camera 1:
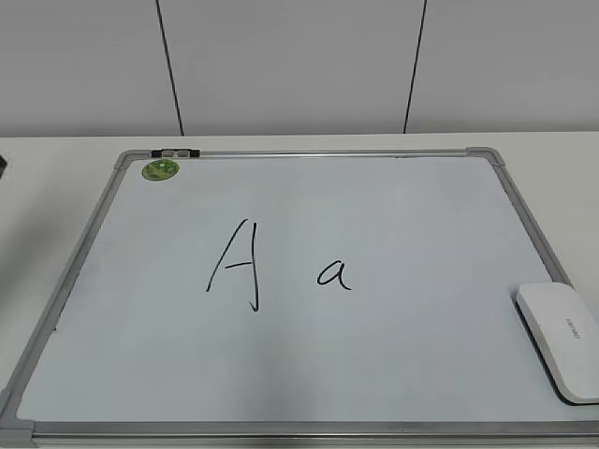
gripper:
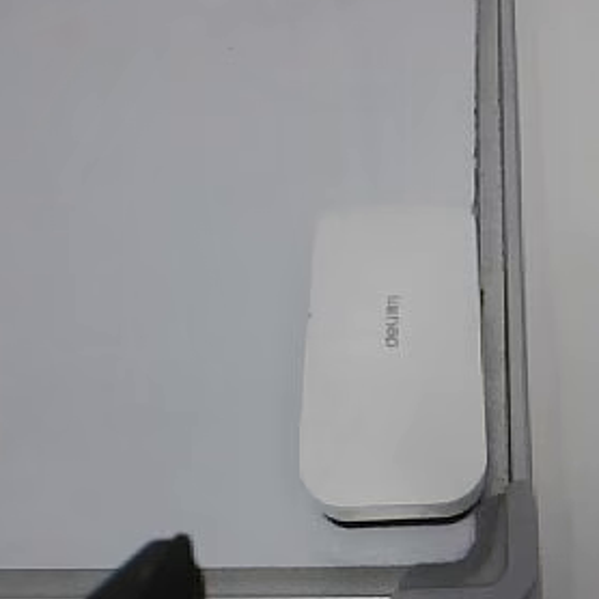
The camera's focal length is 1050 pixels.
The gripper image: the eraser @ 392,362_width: 7 cm.
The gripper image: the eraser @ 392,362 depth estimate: 37 cm.
